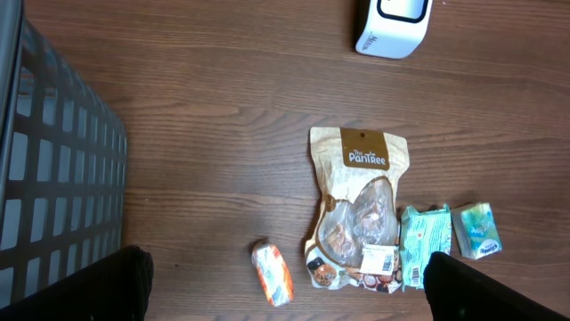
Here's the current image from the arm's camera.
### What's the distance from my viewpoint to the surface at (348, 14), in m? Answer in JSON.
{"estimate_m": 0.458}

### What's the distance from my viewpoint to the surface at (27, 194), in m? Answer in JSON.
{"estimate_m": 0.160}

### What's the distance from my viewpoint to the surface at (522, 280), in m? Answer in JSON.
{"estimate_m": 0.454}

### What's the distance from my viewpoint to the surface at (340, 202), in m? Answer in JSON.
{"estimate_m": 0.386}

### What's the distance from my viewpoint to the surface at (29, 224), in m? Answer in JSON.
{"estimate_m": 0.165}

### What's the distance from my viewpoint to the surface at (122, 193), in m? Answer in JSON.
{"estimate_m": 0.360}

